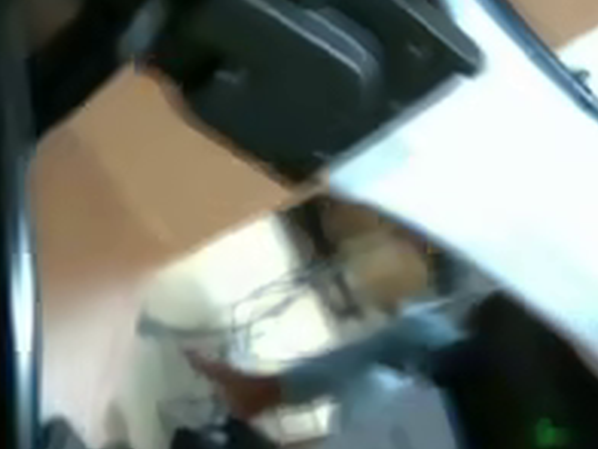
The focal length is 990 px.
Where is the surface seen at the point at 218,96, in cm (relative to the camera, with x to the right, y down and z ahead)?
(-1.8, -2.8, 21.7)

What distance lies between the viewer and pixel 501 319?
1.435 ft

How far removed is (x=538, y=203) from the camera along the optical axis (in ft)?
0.980

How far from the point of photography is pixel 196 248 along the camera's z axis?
110.5 centimetres

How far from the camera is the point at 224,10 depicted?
0.648 feet

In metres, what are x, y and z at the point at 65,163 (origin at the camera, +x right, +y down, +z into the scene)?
(-0.235, -0.060, 0.983)

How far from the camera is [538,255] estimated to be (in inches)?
12.53

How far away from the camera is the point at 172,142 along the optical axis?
40.90 inches

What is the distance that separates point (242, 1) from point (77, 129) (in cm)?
86.6

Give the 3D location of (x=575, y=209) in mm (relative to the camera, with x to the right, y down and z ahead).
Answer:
(74, -5, 306)

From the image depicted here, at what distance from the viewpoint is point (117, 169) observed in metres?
1.055

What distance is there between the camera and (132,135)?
1037 mm

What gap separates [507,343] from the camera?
433 mm
